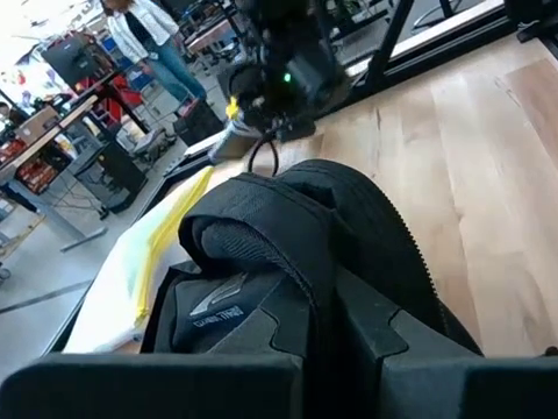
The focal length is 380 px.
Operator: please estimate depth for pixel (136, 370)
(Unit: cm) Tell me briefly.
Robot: In camera coordinates, pixel (136, 370) has a depth of 3.4 centimetres.
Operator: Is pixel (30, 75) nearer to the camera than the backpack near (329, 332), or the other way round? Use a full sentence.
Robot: From the camera's viewpoint, the closer of the backpack near (329, 332) and pixel (30, 75) is the backpack near (329, 332).
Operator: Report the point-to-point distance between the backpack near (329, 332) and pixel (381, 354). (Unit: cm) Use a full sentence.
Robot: The straight-line distance between the backpack near (329, 332) and pixel (381, 354) is 2.4 centimetres.
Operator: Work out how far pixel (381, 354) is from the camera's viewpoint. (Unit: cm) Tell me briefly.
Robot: The z-distance from the camera to pixel (381, 354) is 5.9 centimetres.
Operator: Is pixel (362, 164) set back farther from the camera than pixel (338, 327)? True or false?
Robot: true
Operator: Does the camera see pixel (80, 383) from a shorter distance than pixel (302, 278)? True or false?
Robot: true
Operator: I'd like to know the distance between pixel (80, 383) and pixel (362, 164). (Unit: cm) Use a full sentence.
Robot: A straight line from pixel (80, 383) to pixel (362, 164) would be 50.6 centimetres long.
